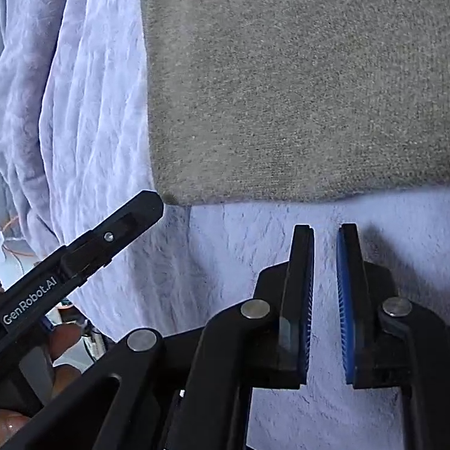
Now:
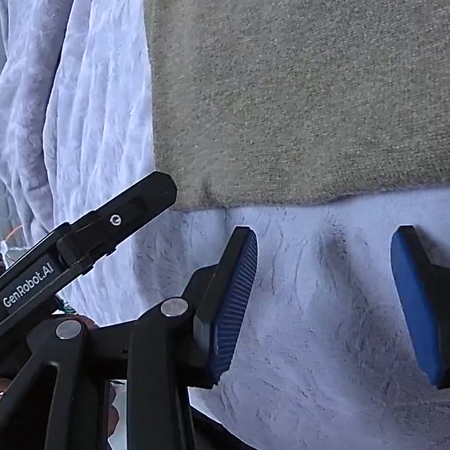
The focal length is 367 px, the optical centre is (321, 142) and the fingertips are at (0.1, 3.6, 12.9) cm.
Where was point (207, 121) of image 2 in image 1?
[205, 111]
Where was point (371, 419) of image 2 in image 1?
[377, 431]
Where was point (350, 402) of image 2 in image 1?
[355, 412]
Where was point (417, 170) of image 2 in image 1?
[436, 168]
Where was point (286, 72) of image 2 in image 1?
[291, 58]
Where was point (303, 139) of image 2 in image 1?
[308, 131]
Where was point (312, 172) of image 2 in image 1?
[318, 167]
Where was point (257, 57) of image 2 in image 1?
[259, 43]
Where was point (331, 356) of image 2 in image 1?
[335, 364]
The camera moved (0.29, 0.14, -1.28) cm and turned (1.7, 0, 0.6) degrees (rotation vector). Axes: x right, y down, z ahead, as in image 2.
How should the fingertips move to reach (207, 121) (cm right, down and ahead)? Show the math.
In image 1: (205, 111)
Lens distortion: small
Without the rotation = (205, 111) rotated by (-1.7, 0, -0.6) degrees = (205, 123)
Parallax in x = 205 - 207 = -2 px, too small to triangulate
Estimated depth ≈ 19.6 cm
Right of the camera ≈ -6.3 cm
Down from the camera ≈ -1.2 cm
Offset = (right, down, depth) - fingertips = (-6.3, -1.2, 19.6) - (0.1, 3.6, 12.9) = (-6.4, -4.8, 6.7) cm
If I closed now, would that point be between the fingertips? no
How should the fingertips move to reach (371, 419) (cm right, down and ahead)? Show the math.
In image 1: (377, 431)
Lens distortion: too large to triangulate
Estimated depth ≈ 12.5 cm
Right of the camera ≈ 2.2 cm
Down from the camera ≈ 12.0 cm
Offset = (right, down, depth) - fingertips = (2.2, 12.0, 12.5) - (0.1, 3.6, 12.9) = (2.1, 8.4, -0.4) cm
If I closed now, would that point be between the fingertips? no
